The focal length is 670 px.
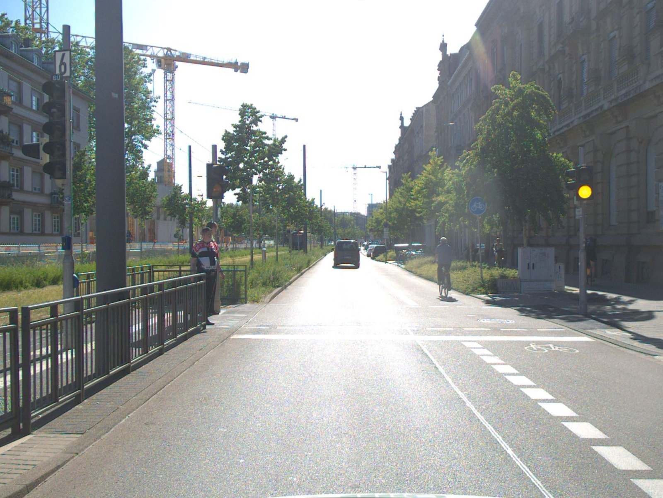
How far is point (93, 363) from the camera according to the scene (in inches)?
270

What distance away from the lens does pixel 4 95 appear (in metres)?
50.2

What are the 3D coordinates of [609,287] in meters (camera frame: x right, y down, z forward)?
(9.20, 1.22, 21.81)

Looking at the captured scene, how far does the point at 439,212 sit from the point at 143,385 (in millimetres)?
29709

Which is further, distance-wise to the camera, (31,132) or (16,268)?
(31,132)

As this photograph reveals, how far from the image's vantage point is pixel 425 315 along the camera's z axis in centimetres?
1488

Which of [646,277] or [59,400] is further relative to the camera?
[646,277]

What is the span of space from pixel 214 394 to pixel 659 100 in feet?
64.2

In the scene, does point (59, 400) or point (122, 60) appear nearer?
point (59, 400)

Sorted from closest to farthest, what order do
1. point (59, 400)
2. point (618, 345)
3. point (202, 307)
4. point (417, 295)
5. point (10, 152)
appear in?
point (59, 400), point (618, 345), point (202, 307), point (417, 295), point (10, 152)

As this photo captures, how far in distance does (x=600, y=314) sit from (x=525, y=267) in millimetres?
7595

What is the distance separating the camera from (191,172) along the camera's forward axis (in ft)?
195

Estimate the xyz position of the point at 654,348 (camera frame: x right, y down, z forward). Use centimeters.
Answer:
(480, 141, 978)

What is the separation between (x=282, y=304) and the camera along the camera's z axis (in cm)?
1732

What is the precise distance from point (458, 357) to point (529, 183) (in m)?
14.6

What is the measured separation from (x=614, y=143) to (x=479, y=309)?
42.7 ft

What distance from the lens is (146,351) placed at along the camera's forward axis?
845cm

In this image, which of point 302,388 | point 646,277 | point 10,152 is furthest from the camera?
point 10,152

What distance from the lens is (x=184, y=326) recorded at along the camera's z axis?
34.3ft

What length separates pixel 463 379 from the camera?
302 inches

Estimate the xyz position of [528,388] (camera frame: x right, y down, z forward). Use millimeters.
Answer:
(2128, 1436, 7151)

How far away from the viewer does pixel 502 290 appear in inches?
869

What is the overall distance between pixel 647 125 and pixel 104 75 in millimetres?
20270
